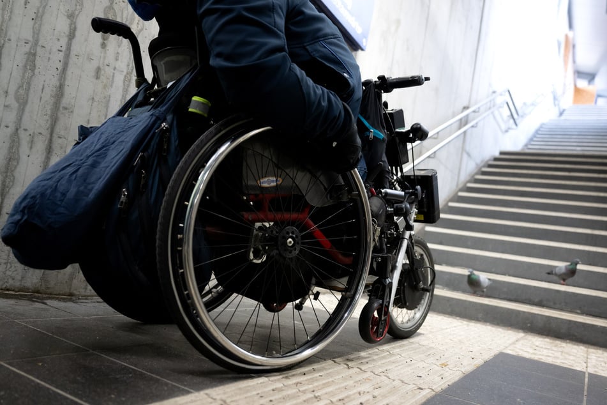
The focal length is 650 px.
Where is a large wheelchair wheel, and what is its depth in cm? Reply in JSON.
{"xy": [260, 248], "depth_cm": 149.9}
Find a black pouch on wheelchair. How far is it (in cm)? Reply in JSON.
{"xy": [373, 129], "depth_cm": 181.0}
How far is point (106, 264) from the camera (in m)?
1.36
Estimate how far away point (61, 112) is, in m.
2.03
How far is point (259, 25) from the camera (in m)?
1.33
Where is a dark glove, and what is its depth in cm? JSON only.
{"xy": [341, 147], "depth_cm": 152.4}
